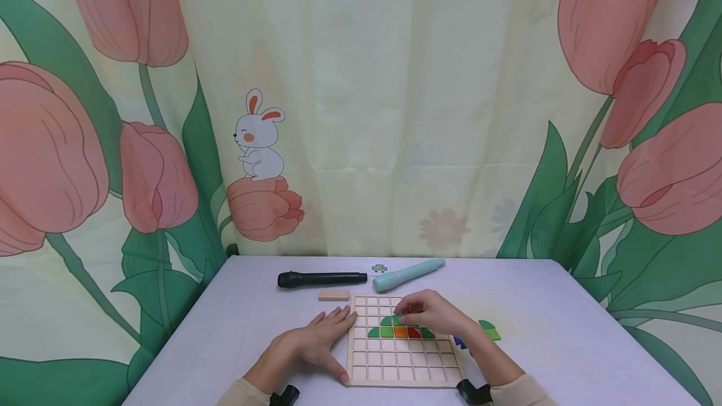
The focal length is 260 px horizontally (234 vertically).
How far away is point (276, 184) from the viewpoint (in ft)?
2.39

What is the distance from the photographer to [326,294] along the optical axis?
675 millimetres

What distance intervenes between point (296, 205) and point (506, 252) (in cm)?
65.7

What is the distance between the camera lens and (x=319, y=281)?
2.300 feet

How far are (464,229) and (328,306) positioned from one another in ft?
1.49

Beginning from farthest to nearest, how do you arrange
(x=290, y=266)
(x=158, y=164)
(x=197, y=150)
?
(x=290, y=266)
(x=197, y=150)
(x=158, y=164)

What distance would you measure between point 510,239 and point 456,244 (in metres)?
0.16

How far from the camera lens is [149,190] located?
0.58 meters

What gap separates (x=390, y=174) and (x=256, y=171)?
0.35 metres

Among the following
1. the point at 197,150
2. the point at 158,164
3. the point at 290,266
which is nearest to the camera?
the point at 158,164

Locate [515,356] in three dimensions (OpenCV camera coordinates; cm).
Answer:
(31.8, 34.1, 53.0)

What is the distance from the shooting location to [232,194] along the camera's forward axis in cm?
71.0

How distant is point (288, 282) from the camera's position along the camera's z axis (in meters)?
0.69

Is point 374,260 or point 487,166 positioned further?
point 374,260

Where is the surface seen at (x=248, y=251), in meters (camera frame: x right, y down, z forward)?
(-0.352, 0.174, 0.850)

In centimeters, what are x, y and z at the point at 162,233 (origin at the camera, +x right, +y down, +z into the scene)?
(-45.2, 7.9, 61.0)

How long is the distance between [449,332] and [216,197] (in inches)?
27.77

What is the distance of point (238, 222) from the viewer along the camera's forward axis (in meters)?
0.76

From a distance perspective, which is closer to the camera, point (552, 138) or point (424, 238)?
point (552, 138)

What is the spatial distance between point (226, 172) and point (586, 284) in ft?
3.31

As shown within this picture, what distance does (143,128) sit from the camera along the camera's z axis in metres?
0.55

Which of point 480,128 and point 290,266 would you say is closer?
point 480,128

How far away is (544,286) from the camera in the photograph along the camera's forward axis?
69.3 cm
